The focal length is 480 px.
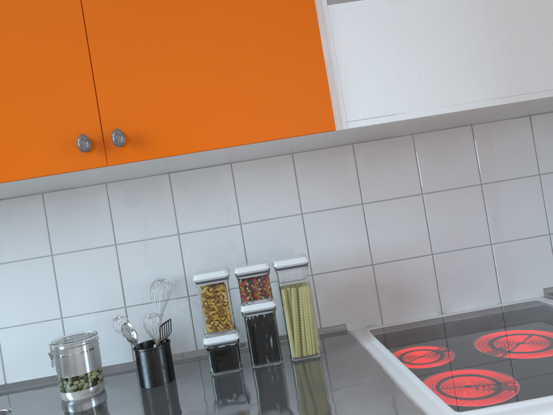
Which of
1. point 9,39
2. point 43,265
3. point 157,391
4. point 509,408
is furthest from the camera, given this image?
point 43,265

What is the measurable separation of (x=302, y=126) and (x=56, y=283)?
2.85 feet

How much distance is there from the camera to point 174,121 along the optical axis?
107 centimetres

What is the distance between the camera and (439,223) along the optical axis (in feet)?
4.79

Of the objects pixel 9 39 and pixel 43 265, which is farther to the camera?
pixel 43 265

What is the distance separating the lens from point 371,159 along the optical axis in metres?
1.45

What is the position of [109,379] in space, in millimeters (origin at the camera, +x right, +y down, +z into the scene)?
(-424, 492, 1328)

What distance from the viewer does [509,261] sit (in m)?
1.47

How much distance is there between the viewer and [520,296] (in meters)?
1.47

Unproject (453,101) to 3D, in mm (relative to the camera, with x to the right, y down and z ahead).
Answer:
(446, -233, 1113)

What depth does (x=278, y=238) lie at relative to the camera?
1.44 m

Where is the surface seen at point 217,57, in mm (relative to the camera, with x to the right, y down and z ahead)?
(-101, -325, 1076)

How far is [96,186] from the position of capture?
1413 millimetres

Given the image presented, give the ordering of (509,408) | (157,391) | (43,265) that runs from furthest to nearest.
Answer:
(43,265) > (157,391) > (509,408)

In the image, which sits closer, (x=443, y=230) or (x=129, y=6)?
(x=129, y=6)

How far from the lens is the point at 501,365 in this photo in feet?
3.27

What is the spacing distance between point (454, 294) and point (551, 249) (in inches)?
13.1

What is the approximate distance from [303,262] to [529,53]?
0.73 metres

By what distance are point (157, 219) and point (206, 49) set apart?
554mm

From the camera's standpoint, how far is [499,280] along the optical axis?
1.46m

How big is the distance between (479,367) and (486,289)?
52 cm

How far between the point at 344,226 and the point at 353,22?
1.96 ft

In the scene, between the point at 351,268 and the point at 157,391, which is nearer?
the point at 157,391
